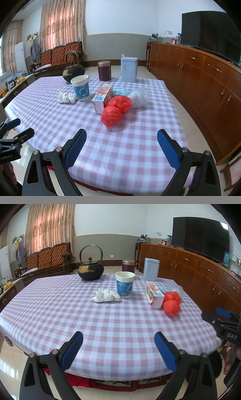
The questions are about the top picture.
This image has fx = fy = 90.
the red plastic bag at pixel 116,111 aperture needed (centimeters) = 5.3
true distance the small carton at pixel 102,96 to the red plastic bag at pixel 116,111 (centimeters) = 7.4
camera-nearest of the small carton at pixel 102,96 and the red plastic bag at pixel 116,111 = red plastic bag
